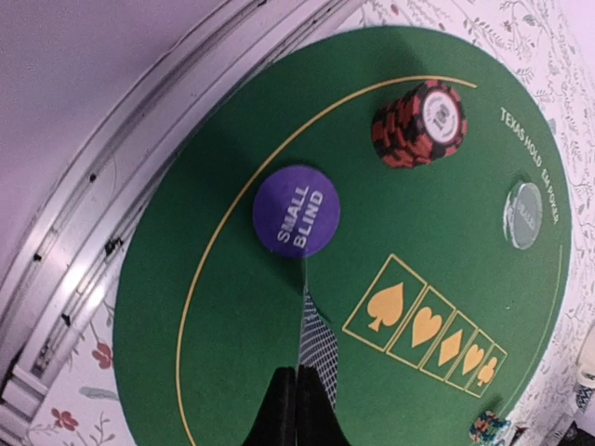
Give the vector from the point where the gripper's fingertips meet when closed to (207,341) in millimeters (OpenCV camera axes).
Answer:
(-46, 12, 60)

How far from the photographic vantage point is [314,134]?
159mm

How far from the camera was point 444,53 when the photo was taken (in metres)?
0.185

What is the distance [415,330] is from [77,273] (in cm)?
21.9

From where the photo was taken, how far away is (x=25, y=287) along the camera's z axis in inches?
6.17

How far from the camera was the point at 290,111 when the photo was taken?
0.153 meters

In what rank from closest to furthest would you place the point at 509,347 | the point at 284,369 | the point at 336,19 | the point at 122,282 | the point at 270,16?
the point at 284,369
the point at 122,282
the point at 336,19
the point at 270,16
the point at 509,347

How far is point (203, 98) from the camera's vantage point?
15.7 cm

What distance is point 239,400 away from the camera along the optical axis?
164 millimetres

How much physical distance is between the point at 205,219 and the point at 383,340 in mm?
138

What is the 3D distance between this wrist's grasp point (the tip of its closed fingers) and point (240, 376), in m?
0.085

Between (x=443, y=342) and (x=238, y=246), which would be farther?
(x=443, y=342)

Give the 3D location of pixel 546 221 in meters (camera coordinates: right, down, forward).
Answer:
(0.262, 0.002, 0.259)

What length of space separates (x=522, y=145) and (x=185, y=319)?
293 millimetres

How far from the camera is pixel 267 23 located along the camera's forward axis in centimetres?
18.9

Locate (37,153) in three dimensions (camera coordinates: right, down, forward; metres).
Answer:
(-0.162, -0.041, 0.151)

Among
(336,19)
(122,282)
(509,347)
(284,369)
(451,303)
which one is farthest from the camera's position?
(509,347)

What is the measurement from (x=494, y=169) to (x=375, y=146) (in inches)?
4.72

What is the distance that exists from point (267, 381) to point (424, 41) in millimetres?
238

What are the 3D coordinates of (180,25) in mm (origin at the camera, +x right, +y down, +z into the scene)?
(-74, -125, 170)

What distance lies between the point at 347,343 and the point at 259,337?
57 millimetres

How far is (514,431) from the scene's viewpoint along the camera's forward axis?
33.6 cm

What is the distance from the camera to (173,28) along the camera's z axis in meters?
0.169

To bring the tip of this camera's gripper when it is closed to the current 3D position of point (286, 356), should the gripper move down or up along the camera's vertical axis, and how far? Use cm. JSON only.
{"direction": "down", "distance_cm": 2.7}

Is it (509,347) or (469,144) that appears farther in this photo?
(509,347)

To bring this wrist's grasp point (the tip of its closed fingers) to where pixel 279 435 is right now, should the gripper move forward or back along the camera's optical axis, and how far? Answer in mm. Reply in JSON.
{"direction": "back", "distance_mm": 36}

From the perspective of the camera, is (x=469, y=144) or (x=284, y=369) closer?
(x=284, y=369)
